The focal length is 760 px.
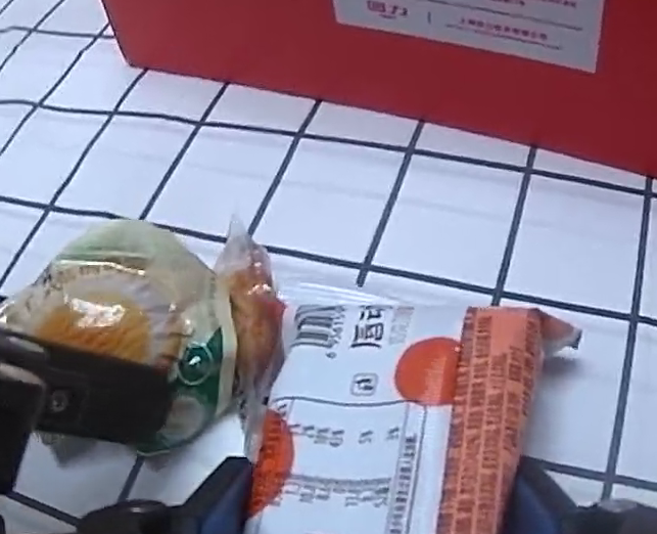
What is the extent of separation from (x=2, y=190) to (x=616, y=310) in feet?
0.691

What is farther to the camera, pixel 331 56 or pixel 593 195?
pixel 331 56

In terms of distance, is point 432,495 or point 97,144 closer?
point 432,495

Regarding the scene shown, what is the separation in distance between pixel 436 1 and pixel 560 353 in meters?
0.103

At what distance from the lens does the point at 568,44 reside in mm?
195

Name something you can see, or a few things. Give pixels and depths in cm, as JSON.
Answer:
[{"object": "white-and-orange snack packet", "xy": [388, 469], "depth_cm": 12.8}]

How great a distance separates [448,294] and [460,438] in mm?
81

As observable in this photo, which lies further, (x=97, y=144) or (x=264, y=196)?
(x=97, y=144)

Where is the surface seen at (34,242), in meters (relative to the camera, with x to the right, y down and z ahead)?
(-0.098, -0.009, 0.241)

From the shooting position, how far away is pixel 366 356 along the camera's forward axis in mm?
148

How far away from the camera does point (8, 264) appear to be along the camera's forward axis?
23.7 centimetres

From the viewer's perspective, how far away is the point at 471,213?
22.2 cm

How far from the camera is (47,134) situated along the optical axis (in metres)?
0.274

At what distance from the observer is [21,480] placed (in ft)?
0.618

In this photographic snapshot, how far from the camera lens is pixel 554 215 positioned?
218mm

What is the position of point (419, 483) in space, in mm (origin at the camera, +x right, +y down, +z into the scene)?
(15, 37, 125)

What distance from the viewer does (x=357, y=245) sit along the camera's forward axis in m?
0.221

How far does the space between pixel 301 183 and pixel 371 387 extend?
0.362 ft
